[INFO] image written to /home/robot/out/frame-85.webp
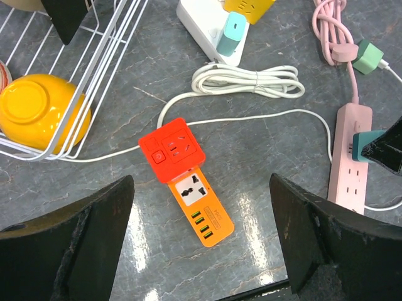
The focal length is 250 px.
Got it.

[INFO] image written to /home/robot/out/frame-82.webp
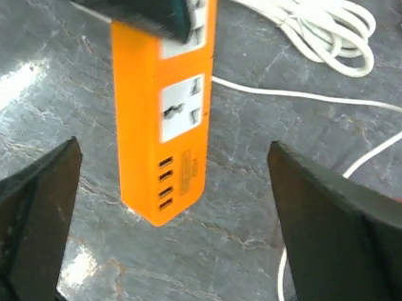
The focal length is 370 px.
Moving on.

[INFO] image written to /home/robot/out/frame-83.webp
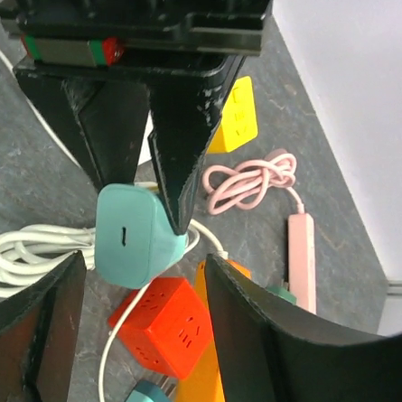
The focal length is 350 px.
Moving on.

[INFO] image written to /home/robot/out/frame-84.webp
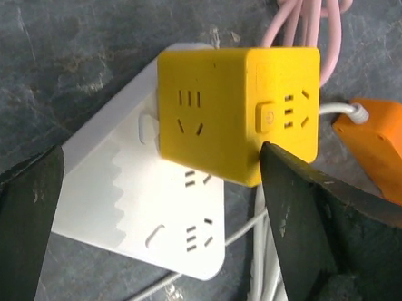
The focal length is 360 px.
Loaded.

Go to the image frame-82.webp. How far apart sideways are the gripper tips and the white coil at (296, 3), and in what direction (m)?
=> Right: 0.091m
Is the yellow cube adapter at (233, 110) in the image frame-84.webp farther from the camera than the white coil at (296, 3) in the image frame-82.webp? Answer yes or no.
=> No
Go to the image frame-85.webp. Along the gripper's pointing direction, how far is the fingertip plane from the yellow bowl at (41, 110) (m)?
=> About 0.138m
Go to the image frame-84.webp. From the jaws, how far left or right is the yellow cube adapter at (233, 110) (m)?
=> Right: 0.030m
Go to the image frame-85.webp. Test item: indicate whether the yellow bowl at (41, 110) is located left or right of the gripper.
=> Left
